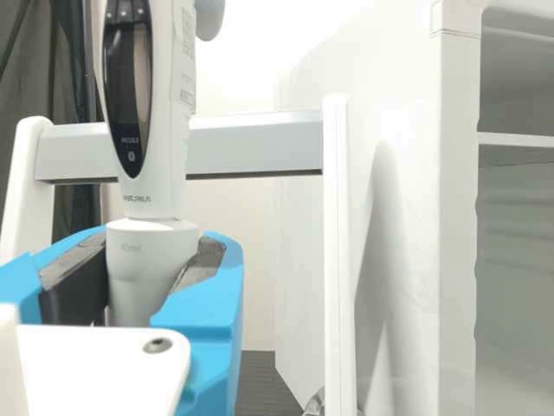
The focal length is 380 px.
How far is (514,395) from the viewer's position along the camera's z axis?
430 millimetres

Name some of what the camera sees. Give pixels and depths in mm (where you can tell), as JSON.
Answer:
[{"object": "post", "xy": [338, 252], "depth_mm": 266}, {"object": "silvery scrap", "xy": [314, 404]}, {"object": "shelf", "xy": [520, 139], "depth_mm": 300}, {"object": "long dark display", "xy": [131, 94], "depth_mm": 101}, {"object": "white cabinet", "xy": [394, 217], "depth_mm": 297}, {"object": "white pipette", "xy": [164, 165], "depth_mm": 109}]

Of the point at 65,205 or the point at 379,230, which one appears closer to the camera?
the point at 379,230

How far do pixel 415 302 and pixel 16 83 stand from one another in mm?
1079

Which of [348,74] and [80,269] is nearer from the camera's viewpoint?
[80,269]

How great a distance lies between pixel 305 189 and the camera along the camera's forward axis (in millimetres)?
457

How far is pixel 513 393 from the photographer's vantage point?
0.43 m

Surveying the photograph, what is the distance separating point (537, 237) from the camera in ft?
1.62

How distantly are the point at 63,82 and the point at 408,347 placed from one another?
4.019 feet

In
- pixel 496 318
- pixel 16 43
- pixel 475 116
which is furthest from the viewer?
pixel 16 43

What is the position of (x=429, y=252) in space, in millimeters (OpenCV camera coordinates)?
(103, 31, 263)

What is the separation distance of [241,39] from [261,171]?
3.079 ft

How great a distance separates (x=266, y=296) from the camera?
45.03 inches

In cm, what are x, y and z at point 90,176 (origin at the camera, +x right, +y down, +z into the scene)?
(-16.2, -2.7, 32.4)

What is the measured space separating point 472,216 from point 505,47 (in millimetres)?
164

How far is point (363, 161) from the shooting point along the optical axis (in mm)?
335

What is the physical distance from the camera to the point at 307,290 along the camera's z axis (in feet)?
1.48

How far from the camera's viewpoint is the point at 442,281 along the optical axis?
0.847 ft
